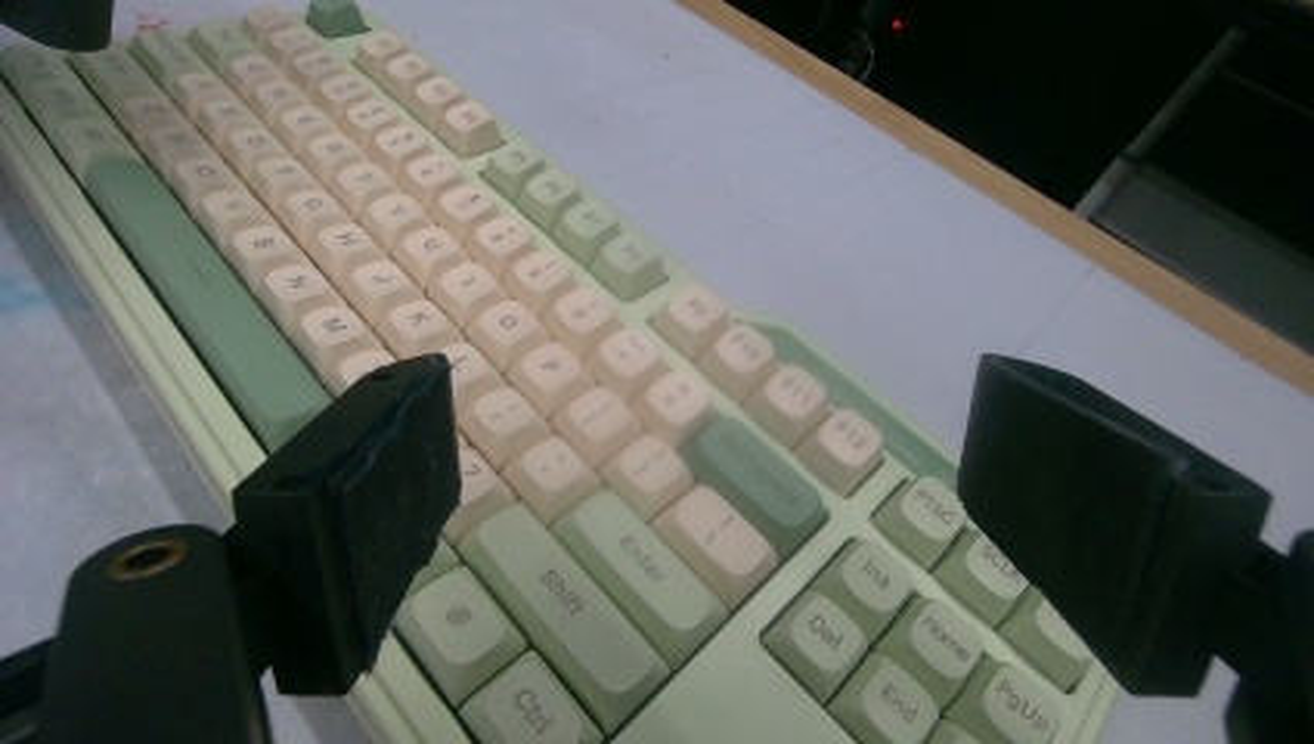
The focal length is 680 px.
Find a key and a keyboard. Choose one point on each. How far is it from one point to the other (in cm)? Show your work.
Key: at (581, 633), depth ≈ 13.5 cm
Keyboard: at (714, 575), depth ≈ 15.1 cm
Gap across the image ≈ 2.9 cm
Depth gap = 15.1 - 13.5 = 1.6 cm
Distance = √(gap across the image² + depth gap²) = √(2.9² + 1.6²) = 3.3 cm
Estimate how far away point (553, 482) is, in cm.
15.6
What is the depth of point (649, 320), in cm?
20.2
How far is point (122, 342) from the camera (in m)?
0.18
